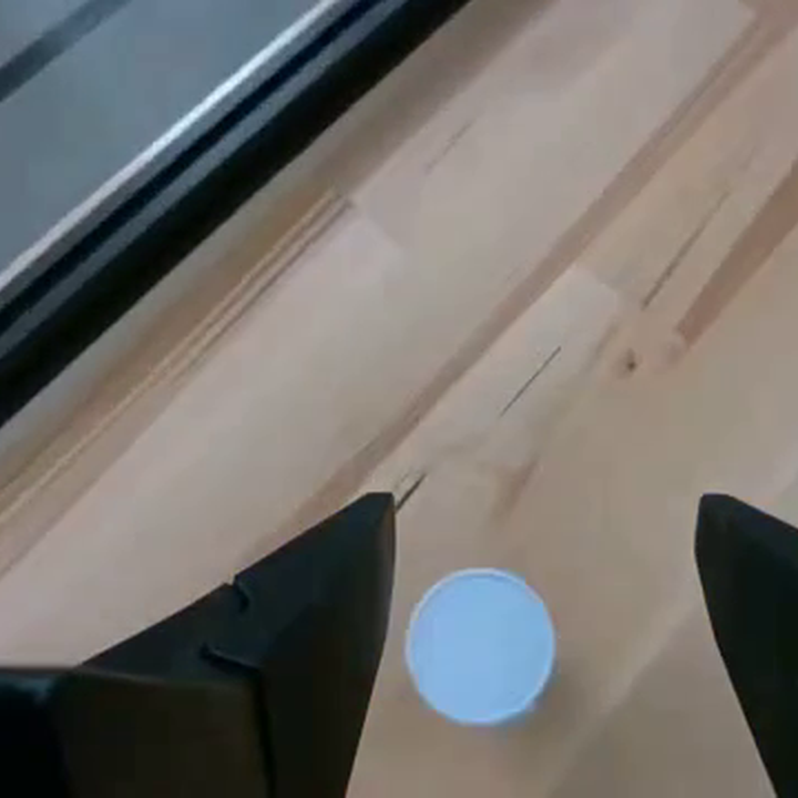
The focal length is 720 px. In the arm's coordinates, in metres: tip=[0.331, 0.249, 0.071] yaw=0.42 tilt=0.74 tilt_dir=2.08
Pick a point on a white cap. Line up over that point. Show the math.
White cap: at (482, 646)
Spot straight below the gripper: (562, 598)
Gap right in the picture ≈ -0.015 m
Gap up in the picture ≈ -0.015 m
Picture right, in the arm's axes = (cos(yaw), sin(yaw)) = (cos(0.42), sin(0.42)) = (0.913, 0.408)
Picture up, in the arm's axes = (-sin(yaw), cos(yaw)) = (-0.408, 0.913)
Move = gap right × picture right + gap up × picture up = -0.015 × (0.913, 0.408) + (-0.015) × (-0.408, 0.913) = (-0.008, -0.020) m
Target = tip + move = (0.331, 0.249) + (-0.008, -0.020) = (0.323, 0.229) m
Length of the move = √((-0.008)² + (-0.020)²) = 0.022 m
Lined up to begin with (within 0.02 m)? 0.022 ≥ 0.02, so no
